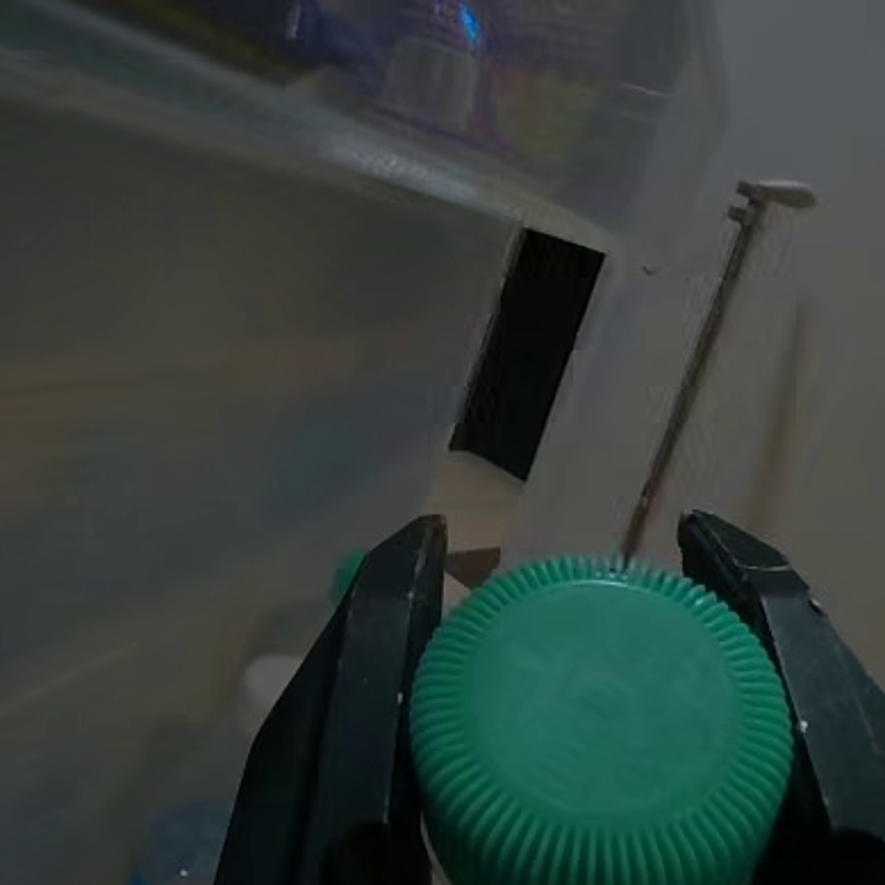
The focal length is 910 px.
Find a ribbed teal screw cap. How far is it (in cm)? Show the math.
Position in the image: (604, 738)
Endpoints: (415, 761), (790, 761)
Apparent size = 790 - 415 = 375 px
Physical size ≈ 2.8 cm
Depth = focal length * physical size / apparent size = 910 * 2.8 / 375 = 6.8 cm
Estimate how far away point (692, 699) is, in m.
0.070
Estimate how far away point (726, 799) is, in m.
0.065
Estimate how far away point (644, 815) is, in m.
0.064
